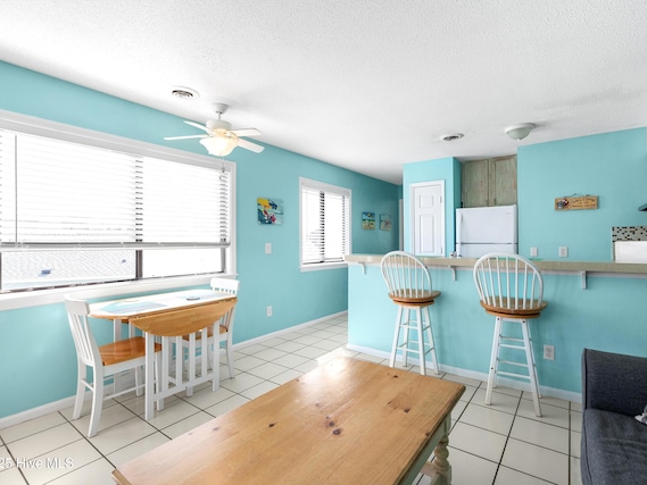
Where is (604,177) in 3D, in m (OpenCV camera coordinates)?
(3.03, -0.70, 3.46)

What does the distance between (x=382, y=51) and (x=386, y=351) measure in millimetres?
2616

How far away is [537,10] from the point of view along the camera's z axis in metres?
1.64

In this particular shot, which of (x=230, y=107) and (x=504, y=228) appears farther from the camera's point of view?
(x=504, y=228)

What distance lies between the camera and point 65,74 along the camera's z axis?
2.36m

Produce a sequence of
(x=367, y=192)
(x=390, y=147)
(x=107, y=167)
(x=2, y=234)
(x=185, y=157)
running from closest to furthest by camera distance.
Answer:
(x=2, y=234)
(x=107, y=167)
(x=185, y=157)
(x=390, y=147)
(x=367, y=192)

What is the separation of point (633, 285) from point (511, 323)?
81 cm

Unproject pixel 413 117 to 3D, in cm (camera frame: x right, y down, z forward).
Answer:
(86, -119, 311)

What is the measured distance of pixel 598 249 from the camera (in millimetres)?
3503

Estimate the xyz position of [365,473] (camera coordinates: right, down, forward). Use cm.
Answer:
(13, 68, 97)

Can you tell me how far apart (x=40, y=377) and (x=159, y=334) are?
919 mm

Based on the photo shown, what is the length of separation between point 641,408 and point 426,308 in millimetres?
1651

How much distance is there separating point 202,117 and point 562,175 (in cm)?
393

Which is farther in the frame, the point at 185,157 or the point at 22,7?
the point at 185,157

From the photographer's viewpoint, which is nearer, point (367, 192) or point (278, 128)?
point (278, 128)

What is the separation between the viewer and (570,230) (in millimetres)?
3664

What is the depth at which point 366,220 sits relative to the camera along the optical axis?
5813 mm

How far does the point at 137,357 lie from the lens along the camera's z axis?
7.44 ft

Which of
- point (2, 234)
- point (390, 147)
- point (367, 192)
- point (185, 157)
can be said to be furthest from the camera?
point (367, 192)

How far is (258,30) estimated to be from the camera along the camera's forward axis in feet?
6.01

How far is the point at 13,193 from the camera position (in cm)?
230

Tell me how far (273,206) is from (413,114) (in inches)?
75.2

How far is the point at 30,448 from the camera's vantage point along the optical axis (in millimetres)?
1976
